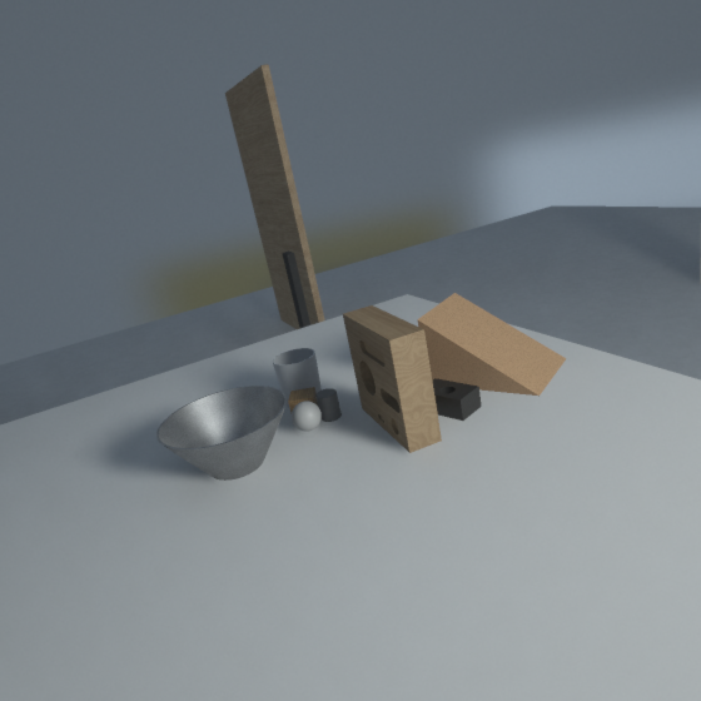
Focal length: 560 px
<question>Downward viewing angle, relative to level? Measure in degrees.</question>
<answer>20</answer>
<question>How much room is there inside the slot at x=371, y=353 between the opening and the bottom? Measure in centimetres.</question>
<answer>0.6</answer>
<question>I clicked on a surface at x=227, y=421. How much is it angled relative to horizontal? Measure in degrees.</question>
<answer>57</answer>
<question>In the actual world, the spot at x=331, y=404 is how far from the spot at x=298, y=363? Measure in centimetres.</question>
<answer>8.8</answer>
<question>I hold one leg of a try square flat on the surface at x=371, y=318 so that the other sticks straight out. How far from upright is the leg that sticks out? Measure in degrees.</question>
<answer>0</answer>
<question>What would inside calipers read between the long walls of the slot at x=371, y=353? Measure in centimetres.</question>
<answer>1.9</answer>
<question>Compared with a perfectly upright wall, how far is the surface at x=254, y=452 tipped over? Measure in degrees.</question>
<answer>34</answer>
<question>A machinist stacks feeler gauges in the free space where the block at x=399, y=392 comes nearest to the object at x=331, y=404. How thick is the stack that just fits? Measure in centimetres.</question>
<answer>3.2</answer>
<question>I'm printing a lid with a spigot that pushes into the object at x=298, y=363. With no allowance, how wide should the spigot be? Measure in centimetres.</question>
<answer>6.5</answer>
